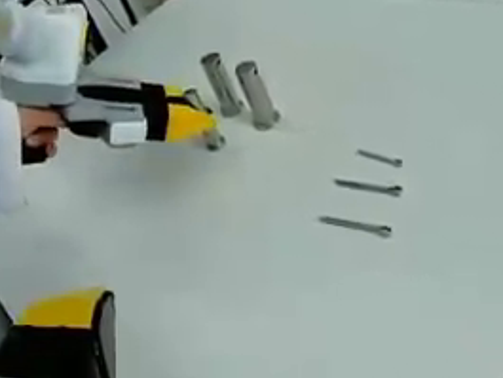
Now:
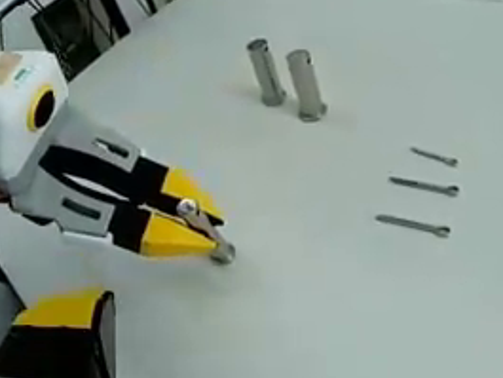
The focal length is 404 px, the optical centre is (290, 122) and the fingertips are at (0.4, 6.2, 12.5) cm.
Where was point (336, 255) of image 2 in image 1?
[280, 257]
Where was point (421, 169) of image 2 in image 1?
[366, 170]
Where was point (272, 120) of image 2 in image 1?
[228, 130]
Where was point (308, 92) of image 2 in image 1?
[259, 101]
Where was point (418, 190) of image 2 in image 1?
[361, 191]
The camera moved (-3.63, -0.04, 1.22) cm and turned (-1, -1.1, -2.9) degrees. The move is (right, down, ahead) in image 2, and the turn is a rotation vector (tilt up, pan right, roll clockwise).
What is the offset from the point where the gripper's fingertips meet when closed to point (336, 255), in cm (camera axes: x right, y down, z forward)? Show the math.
Match in image 1: (280, 257)
Lens distortion: small
With the camera's turn undone = (280, 257) rotated by (1, 1.1, 2.9) degrees = (281, 249)
Parallax in x = 281 - 336 = -55 px
Pixels from centre = 281 - 290 = -9 px
Depth = (focal length · move right - pixels from centre · move ahead) / parallax = (404 · (-3.63) - (-9) · 1.22) / (-55) = (-1466.52 - (-10.98)) / (-55) = -1455.54 / (-55) = 26.5 cm
Right of the camera ≈ 3.2 cm
Down from the camera ≈ 9.1 cm
From the fingertips = (right, down, depth) - fingertips = (3.2, 9.1, 26.5) - (0.4, 6.2, 12.5) = (2.8, 2.9, 14.0) cm
Between the fingers? no
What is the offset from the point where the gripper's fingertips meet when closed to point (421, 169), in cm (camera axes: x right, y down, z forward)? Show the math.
Match in image 1: (366, 170)
Lens distortion: too large to triangulate
Depth by eye ≈ 29.3 cm
Right of the camera ≈ 10.0 cm
Down from the camera ≈ 3.6 cm
From the fingertips = (right, down, depth) - fingertips = (10.0, 3.6, 29.3) - (0.4, 6.2, 12.5) = (9.6, -2.6, 16.8) cm
Between the fingers? no
